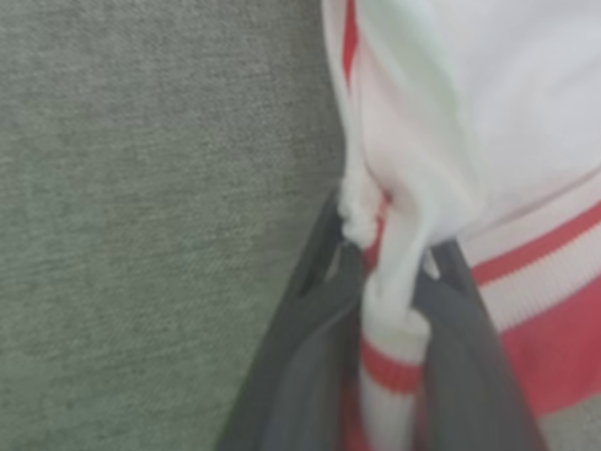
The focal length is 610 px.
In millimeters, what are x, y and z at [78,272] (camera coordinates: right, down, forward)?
(-40, 8, 121)

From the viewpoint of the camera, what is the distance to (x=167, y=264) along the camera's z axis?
0.123 meters

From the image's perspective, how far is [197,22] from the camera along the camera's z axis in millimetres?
125

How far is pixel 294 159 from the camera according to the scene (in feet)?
0.412

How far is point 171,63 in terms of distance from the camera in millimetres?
124

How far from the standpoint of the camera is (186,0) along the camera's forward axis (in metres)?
0.125

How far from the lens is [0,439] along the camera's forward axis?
0.120 meters

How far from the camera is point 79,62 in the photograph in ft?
0.403

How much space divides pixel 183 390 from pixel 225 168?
4.2 cm

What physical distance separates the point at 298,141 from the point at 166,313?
4.1 centimetres

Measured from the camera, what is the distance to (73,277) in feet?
0.398

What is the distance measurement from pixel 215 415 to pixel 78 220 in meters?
0.045

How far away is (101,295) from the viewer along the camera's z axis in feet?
0.399

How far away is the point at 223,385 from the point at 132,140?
5.0 centimetres

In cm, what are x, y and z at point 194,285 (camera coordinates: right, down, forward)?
(-2.0, 1.1, 12.3)

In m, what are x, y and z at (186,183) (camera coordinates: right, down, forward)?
(-0.022, -0.009, 0.124)

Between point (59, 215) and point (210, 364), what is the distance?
1.55 inches
